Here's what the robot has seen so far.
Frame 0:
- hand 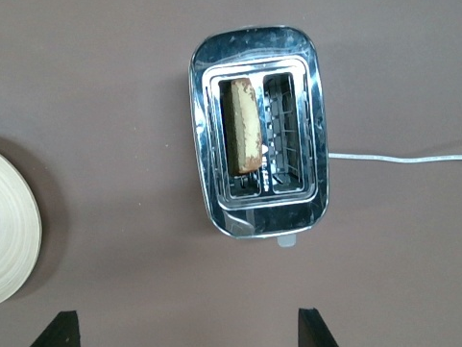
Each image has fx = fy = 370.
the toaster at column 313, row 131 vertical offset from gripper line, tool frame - up: 8.5 centimetres
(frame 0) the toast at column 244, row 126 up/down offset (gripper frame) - up: 9.0 centimetres
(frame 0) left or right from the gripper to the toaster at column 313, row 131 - right
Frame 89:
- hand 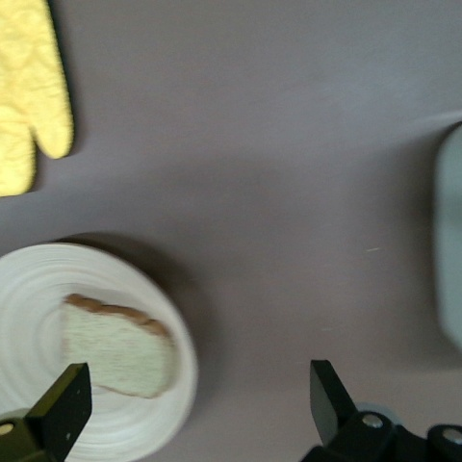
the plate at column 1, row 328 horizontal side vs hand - left
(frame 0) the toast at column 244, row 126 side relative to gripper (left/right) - right
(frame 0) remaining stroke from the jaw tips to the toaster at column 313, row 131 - 28.1 centimetres
